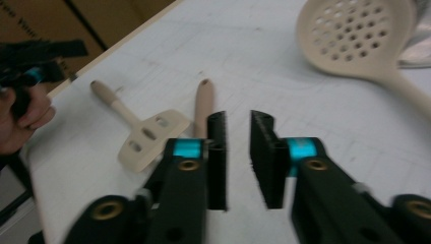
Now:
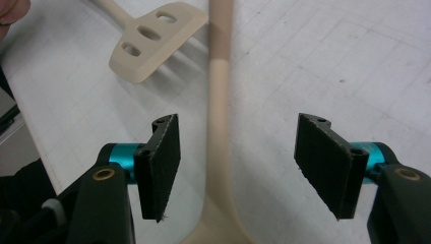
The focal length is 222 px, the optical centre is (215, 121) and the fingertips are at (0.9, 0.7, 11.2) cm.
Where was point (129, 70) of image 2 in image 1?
[132, 162]
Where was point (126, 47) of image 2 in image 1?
[131, 144]
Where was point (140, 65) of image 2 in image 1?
[141, 158]
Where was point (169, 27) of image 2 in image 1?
[162, 130]
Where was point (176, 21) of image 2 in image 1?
[168, 125]
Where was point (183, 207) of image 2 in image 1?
out of view
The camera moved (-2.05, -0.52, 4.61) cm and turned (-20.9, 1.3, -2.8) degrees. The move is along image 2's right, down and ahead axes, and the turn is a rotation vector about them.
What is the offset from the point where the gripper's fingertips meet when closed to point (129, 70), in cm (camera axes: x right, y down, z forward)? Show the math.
In image 1: (132, 162)
Lens distortion: small
With the camera's turn undone = (132, 162) rotated by (20.9, -1.3, 2.8) degrees = (126, 76)
Disparity in y = 76 - 70 = 6 px, too small to triangulate
Depth by eye ~ 13.9 cm
Right of the camera = (x - centre x) * depth / focal length = (129 - 215) * 13.9 / 222 = -5.4 cm
Down from the camera = (y - centre y) * depth / focal length = (70 - 121) * 13.9 / 222 = -3.2 cm
Offset = (right, down, depth) - fingertips = (-5.4, -3.2, 13.9) - (0.9, 0.7, 11.2) = (-6.3, -3.9, 2.7) cm
Between the fingers? no
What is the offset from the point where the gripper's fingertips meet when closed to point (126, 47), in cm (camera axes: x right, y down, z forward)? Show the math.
In image 1: (131, 144)
Lens distortion: small
With the camera's turn undone = (131, 144) rotated by (20.9, -1.3, 2.8) degrees = (123, 57)
Disparity in y = 57 - 47 = 10 px
Pixels from centre = 57 - 121 = -64 px
Depth = (focal length * move down - pixels from centre * move ahead) / disparity = (222 * (-0.52) - (-64) * 4.61) / 10 = (-115.44 - (-295.04)) / 10 = 179.6 / 10 = 18.0 cm
Right of the camera = (x - centre x) * depth / focal length = (126 - 215) * 18.0 / 222 = -7.2 cm
Down from the camera = (y - centre y) * depth / focal length = (47 - 121) * 18.0 / 222 = -6.0 cm
Offset = (right, down, depth) - fingertips = (-7.2, -6.0, 18.0) - (0.9, 0.7, 11.2) = (-8.1, -6.7, 6.8) cm
Between the fingers? no
